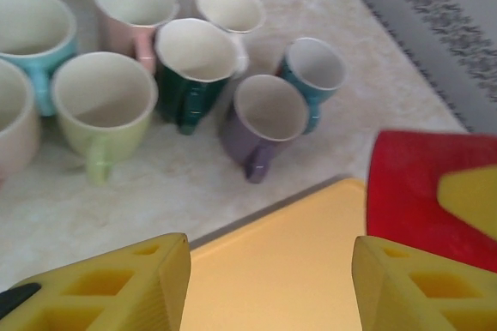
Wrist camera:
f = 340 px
Question: Reading the photo as a north-up map, which of the dark green mug @ column 197, row 52 or the pale pink mug @ column 134, row 0 would you reach first when walking in from its southern edge?
Answer: the dark green mug

Question: Which sideways error, left or right from the camera's view, does the gripper have when the dark green mug @ column 197, row 52 is the reference?
Answer: right

